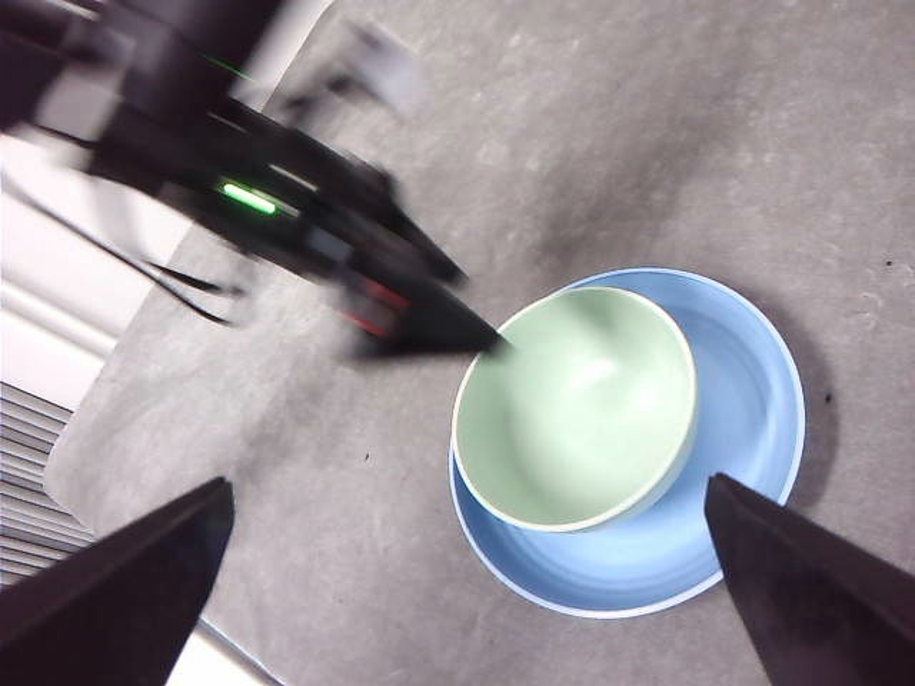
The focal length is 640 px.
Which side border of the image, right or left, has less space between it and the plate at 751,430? Right
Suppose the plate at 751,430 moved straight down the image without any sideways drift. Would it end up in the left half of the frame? No
